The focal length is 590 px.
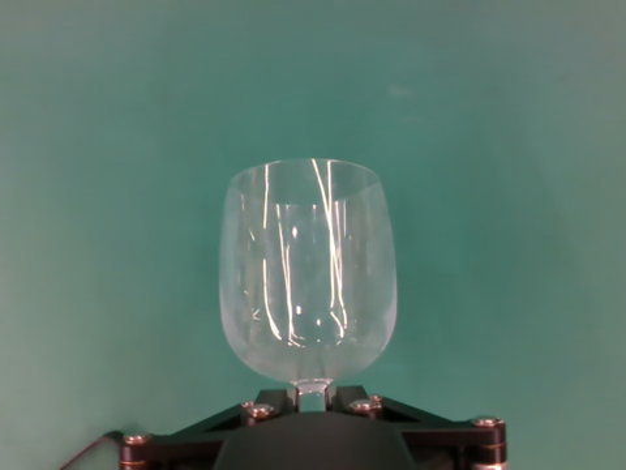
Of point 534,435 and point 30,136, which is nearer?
point 534,435

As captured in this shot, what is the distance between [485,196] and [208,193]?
173 millimetres

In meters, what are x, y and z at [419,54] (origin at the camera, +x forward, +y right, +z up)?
(0.368, 0.066, 0.112)

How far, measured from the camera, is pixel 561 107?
358mm

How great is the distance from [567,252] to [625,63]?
119 millimetres

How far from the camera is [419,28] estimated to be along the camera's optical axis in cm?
36.9

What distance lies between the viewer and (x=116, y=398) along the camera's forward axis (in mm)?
372

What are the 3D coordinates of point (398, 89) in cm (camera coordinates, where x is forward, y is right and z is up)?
(36.8, 5.3, 9.1)

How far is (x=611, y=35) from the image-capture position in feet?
1.174

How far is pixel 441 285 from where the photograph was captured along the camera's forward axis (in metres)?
0.358

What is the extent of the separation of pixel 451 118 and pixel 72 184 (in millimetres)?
246

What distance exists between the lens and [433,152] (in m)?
0.364

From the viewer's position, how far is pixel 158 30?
0.385 metres

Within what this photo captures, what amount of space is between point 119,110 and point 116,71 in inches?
1.01

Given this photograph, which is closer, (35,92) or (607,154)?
(607,154)

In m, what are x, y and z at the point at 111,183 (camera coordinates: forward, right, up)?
(0.382, -0.130, 0.033)

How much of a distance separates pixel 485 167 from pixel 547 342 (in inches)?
4.36

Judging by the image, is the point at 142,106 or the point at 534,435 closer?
the point at 534,435

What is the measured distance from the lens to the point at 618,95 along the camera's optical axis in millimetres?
355

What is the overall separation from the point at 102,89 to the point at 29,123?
0.054 m

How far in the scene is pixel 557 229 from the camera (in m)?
0.354
